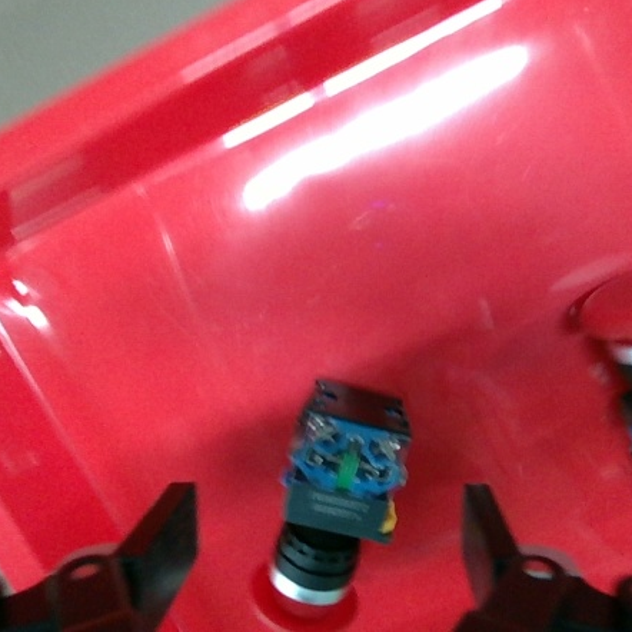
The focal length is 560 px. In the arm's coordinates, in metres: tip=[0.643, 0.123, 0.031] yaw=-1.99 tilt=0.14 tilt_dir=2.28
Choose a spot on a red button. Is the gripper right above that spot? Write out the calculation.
Red button: at (341, 495)
Going straight down, the gripper lands at: (330, 504)
Gap right in the picture ≈ 0.004 m
Gap up in the picture ≈ 0.004 m
Picture right, in the arm's axes = (cos(yaw), sin(yaw)) = (cos(-1.99), sin(-1.99)) = (-0.407, -0.913)
Picture up, in the arm's axes = (-sin(yaw), cos(yaw)) = (0.913, -0.407)
Move = gap right * picture right + gap up * picture up = 0.004 * (-0.407, -0.913) + 0.004 * (0.913, -0.407) = (0.002, -0.005) m
Goal = tip + move = (0.643, 0.123) + (0.002, -0.005) = (0.645, 0.118) m
Length of the move = sqrt(0.002^2 + (-0.005)^2) = 0.005 m
Lined up (within 0.02 m)? 0.005 < 0.02, so yes
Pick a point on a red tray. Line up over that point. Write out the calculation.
Red tray: at (73, 232)
Going straight down, the gripper lands at: (330, 504)
Gap right in the picture ≈ -0.090 m
Gap up in the picture ≈ 0.078 m
Picture right, in the arm's axes = (cos(yaw), sin(yaw)) = (cos(-1.99), sin(-1.99)) = (-0.407, -0.913)
Picture up, in the arm's axes = (-sin(yaw), cos(yaw)) = (0.913, -0.407)
Move = gap right * picture right + gap up * picture up = -0.090 * (-0.407, -0.913) + 0.078 * (0.913, -0.407) = (0.108, 0.050) m
Goal = tip + move = (0.643, 0.123) + (0.108, 0.050) = (0.751, 0.173) m
Length of the move = sqrt(0.108^2 + 0.050^2) = 0.119 m
Lined up before moving (within 0.02 m)? 0.119 >= 0.02, so no
